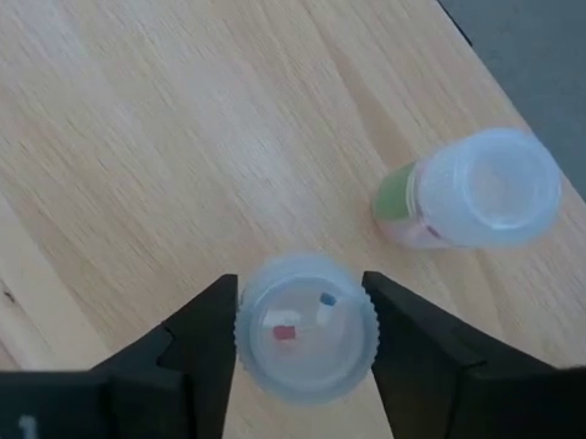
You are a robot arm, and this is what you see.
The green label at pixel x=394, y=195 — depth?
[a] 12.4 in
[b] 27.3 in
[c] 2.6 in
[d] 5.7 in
[d] 5.7 in
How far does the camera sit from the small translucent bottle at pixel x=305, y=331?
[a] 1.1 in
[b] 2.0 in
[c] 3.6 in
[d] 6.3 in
[c] 3.6 in
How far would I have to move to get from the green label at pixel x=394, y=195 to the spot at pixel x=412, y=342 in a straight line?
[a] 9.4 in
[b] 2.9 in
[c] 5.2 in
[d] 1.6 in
[b] 2.9 in
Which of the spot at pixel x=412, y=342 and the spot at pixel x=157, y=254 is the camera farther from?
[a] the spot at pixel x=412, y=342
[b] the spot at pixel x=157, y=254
[b] the spot at pixel x=157, y=254
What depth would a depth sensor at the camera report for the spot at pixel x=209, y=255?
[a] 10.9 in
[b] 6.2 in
[b] 6.2 in
